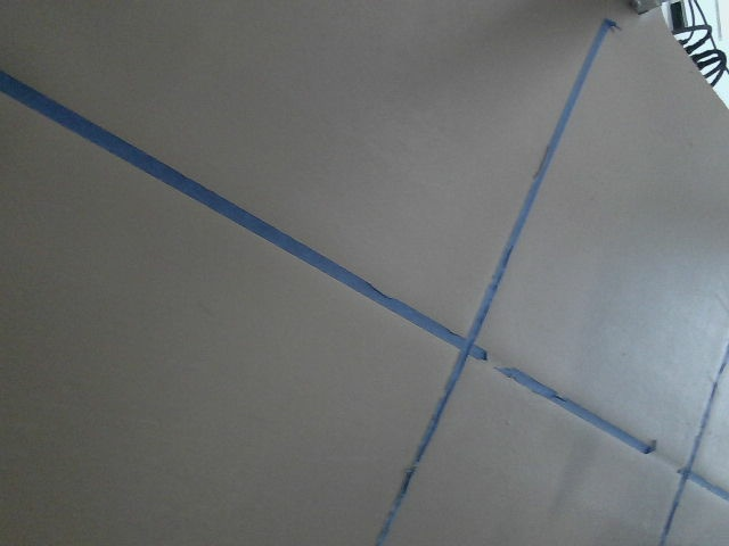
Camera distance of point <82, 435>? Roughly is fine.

Its depth is about 30 centimeters.

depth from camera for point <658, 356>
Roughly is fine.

I'd estimate 60 centimeters.

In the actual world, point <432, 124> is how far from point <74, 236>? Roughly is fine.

They're about 27 centimeters apart.

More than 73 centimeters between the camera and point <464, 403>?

no

